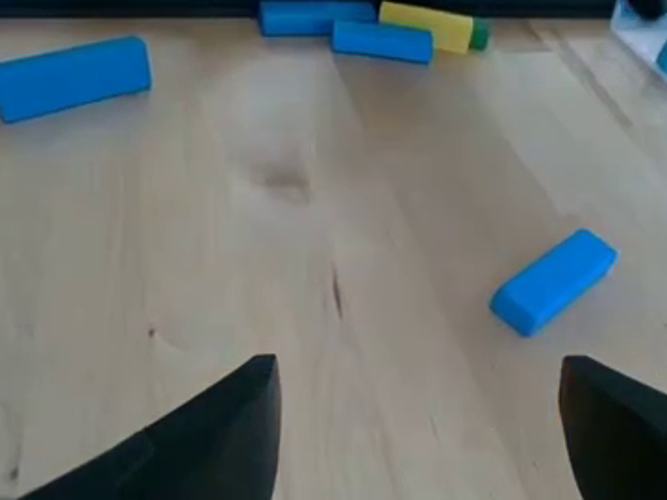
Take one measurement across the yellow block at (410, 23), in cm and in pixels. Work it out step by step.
True size ~ 7.2 cm
Edges: (378, 16), (468, 36)
Apparent size = sqrt((468 - 378)**2 + (36 - 16)**2) = 92 px
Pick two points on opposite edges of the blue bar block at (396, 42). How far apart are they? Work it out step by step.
True size ~ 7.7 cm
Edges: (332, 34), (433, 47)
Apparent size = sqrt((433 - 332)**2 + (47 - 34)**2) = 102 px
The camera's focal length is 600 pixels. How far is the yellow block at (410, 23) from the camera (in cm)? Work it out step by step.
Distance = focal length * true size / apparent size = 600 * 7.2 / 92 = 47.0 cm
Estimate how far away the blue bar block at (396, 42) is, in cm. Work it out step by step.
Distance = focal length * true size / apparent size = 600 * 7.7 / 102 = 45.3 cm
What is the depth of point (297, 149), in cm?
36.9
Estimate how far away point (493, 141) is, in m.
0.402
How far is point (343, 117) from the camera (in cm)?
39.8
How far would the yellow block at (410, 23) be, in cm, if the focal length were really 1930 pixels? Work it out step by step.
Distance = focal length * true size / apparent size = 1930 * 7.2 / 92 = 151.0 cm
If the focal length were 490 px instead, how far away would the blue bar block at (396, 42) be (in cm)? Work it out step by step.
Distance = focal length * true size / apparent size = 490 * 7.7 / 102 = 37.0 cm
